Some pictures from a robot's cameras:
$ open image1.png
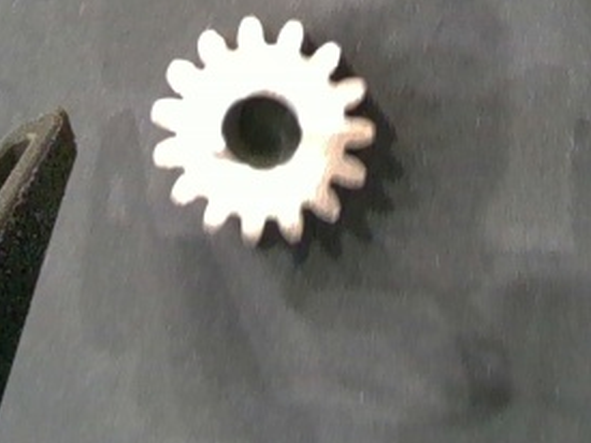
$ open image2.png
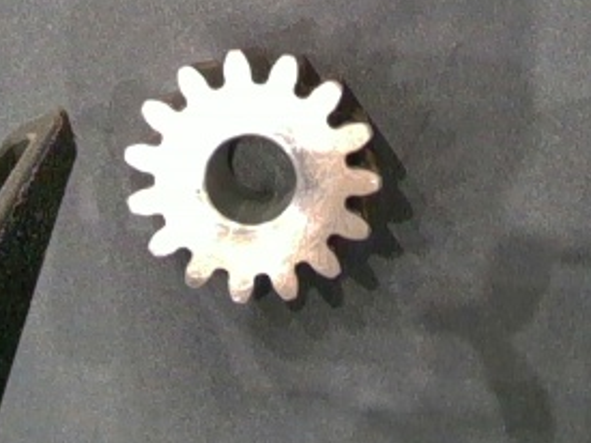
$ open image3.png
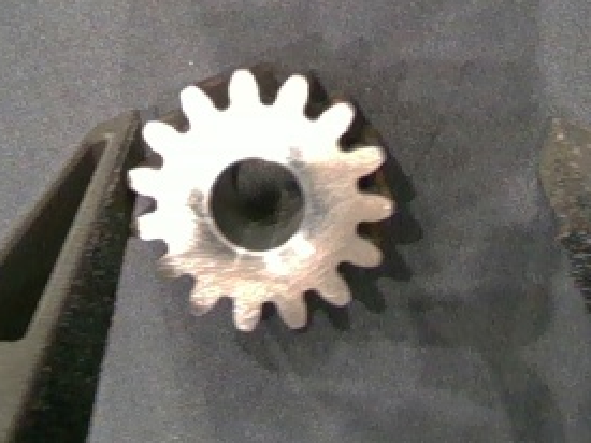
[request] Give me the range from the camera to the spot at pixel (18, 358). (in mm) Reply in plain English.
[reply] The camera is separated from the spot at pixel (18, 358) by 75 mm.
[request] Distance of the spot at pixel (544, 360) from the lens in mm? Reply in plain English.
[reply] In camera coordinates, the spot at pixel (544, 360) has a depth of 141 mm.
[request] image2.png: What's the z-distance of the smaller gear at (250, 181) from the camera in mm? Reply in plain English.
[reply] From the lens, the smaller gear at (250, 181) is about 133 mm away.
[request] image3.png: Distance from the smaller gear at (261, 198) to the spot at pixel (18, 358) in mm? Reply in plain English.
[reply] Measured point to point, the spot at pixel (18, 358) and the smaller gear at (261, 198) are 62 mm apart.
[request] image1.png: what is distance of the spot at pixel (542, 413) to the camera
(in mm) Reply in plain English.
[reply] The z-distance from the camera to the spot at pixel (542, 413) is 165 mm.
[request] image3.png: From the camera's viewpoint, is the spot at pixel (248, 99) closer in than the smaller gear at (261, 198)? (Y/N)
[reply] Y
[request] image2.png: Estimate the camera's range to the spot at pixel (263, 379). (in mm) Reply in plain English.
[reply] Relative to the camera, the spot at pixel (263, 379) sits at a depth of 150 mm.
